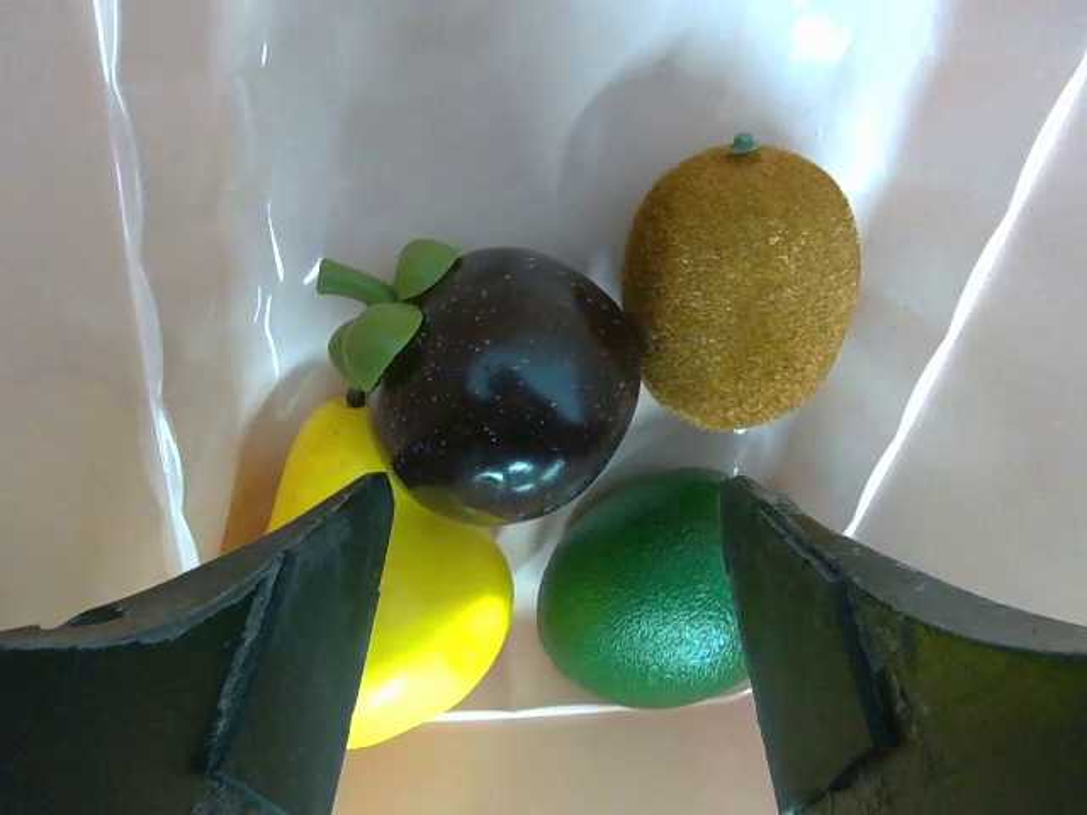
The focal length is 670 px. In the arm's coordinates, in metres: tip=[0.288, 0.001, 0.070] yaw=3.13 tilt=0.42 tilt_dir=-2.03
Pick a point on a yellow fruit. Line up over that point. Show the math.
Yellow fruit: pixel (425, 612)
Going straight down, the gripper lands at: (556, 493)
Gap right in the picture ≈ -0.033 m
Gap up in the picture ≈ -0.036 m
Picture right, in the arm's axes = (cos(yaw), sin(yaw)) = (cos(3.13), sin(3.13)) = (-1.000, 0.012)
Picture up, in the arm's axes = (-sin(yaw), cos(yaw)) = (-0.012, -1.000)
Move = gap right · picture right + gap up · picture up = -0.033 · (-1.000, 0.012) + (-0.036) · (-0.012, -1.000) = (0.033, 0.036) m
Goal = tip + move = (0.288, 0.001) + (0.033, 0.036) = (0.321, 0.037) m
Length of the move = √(0.033² + 0.036²) = 0.049 m
Lined up before the move (within 0.02 m)? 0.049 ≥ 0.02, so no
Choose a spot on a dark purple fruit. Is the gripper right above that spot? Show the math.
Dark purple fruit: pixel (505, 387)
Going straight down, the gripper lands at: (556, 493)
Gap right in the picture ≈ -0.010 m
Gap up in the picture ≈ 0.027 m
Picture right, in the arm's axes = (cos(yaw), sin(yaw)) = (cos(3.13), sin(3.13)) = (-1.000, 0.012)
Picture up, in the arm's axes = (-sin(yaw), cos(yaw)) = (-0.012, -1.000)
Move = gap right · picture right + gap up · picture up = -0.010 · (-1.000, 0.012) + 0.027 · (-0.012, -1.000) = (0.010, -0.027) m
Goal = tip + move = (0.288, 0.001) + (0.010, -0.027) = (0.298, -0.026) m
Length of the move = √(0.010² + (-0.027)²) = 0.029 m
Lined up (within 0.02 m)? 0.029 ≥ 0.02, so no
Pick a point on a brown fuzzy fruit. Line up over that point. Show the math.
Brown fuzzy fruit: pixel (743, 284)
Going straight down, the gripper lands at: (556, 493)
Gap right in the picture ≈ 0.046 m
Gap up in the picture ≈ 0.042 m
Picture right, in the arm's axes = (cos(yaw), sin(yaw)) = (cos(3.13), sin(3.13)) = (-1.000, 0.012)
Picture up, in the arm's axes = (-sin(yaw), cos(yaw)) = (-0.012, -1.000)
Move = gap right · picture right + gap up · picture up = 0.046 · (-1.000, 0.012) + 0.042 · (-0.012, -1.000) = (-0.047, -0.041) m
Goal = tip + move = (0.288, 0.001) + (-0.047, -0.041) = (0.241, -0.040) m
Length of the move = √((-0.047)² + (-0.041)²) = 0.062 m
Lined up before the move (within 0.02 m)? 0.062 ≥ 0.02, so no
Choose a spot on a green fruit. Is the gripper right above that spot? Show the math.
Green fruit: pixel (654, 586)
Going straight down, the gripper lands at: (556, 493)
Gap right in the picture ≈ 0.028 m
Gap up in the picture ≈ -0.041 m
Picture right, in the arm's axes = (cos(yaw), sin(yaw)) = (cos(3.13), sin(3.13)) = (-1.000, 0.012)
Picture up, in the arm's axes = (-sin(yaw), cos(yaw)) = (-0.012, -1.000)
Move = gap right · picture right + gap up · picture up = 0.028 · (-1.000, 0.012) + (-0.041) · (-0.012, -1.000) = (-0.028, 0.041) m
Goal = tip + move = (0.288, 0.001) + (-0.028, 0.041) = (0.260, 0.042) m
Length of the move = √((-0.028)² + 0.041²) = 0.050 m
Lined up (within 0.02 m)? 0.050 ≥ 0.02, so no
